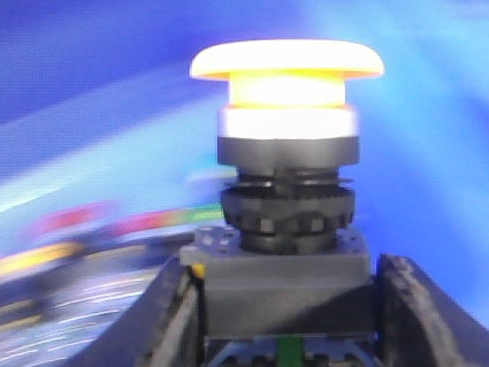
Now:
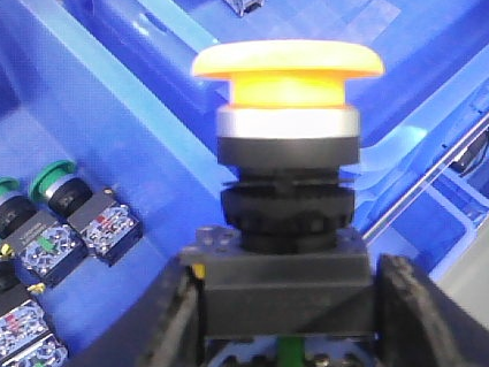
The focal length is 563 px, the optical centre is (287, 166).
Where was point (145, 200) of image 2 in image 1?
hidden
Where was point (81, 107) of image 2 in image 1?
hidden
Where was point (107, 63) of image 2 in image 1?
hidden
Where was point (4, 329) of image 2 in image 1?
hidden
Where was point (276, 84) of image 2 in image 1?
moved
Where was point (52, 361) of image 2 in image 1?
hidden
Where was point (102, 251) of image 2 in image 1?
hidden
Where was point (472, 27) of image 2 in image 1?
out of view
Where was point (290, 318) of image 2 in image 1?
moved
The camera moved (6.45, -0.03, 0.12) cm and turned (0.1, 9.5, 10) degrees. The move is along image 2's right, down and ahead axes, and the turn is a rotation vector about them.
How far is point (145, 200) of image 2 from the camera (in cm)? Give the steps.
Same point in image 1: hidden, so can't triangulate
Depth by eye ≈ 36.6 cm
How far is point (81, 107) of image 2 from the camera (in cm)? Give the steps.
Same point in image 1: hidden, so can't triangulate
Depth by eye ≈ 34.7 cm
